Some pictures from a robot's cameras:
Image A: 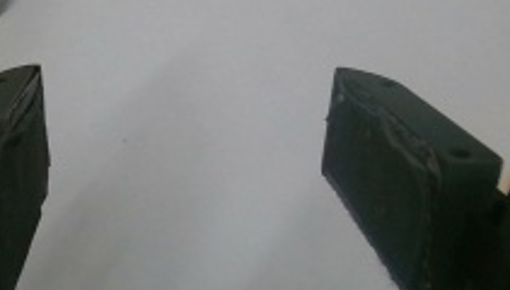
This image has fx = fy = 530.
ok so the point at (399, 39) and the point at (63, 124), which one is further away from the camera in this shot point at (399, 39)
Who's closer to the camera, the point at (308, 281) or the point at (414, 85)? point at (308, 281)
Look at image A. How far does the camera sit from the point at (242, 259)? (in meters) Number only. 0.151
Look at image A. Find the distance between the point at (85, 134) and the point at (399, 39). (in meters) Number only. 0.115
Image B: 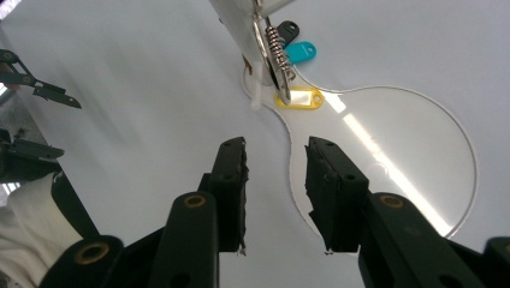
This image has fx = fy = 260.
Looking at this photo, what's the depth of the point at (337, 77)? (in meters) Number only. 0.271
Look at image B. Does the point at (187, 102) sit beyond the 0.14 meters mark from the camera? Yep
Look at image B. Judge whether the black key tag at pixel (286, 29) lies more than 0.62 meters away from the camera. Nope
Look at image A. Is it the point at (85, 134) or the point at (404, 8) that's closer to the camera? point at (85, 134)
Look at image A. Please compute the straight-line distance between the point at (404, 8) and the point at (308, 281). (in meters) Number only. 0.106
